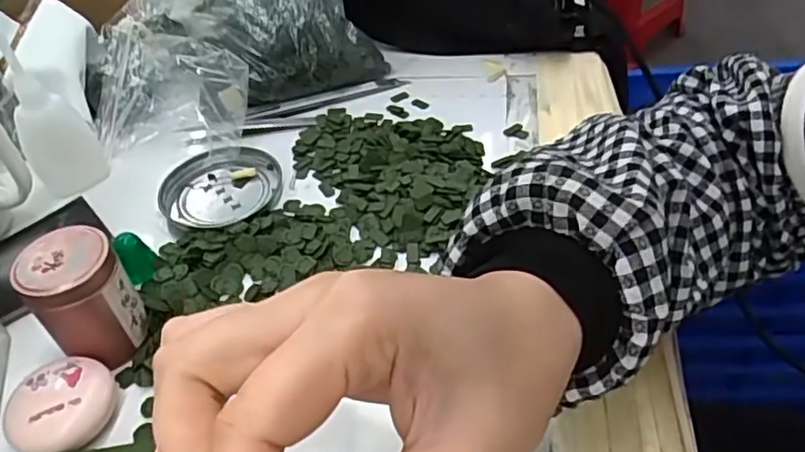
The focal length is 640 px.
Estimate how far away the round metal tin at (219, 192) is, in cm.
42.8
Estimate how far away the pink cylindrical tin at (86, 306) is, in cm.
32.2
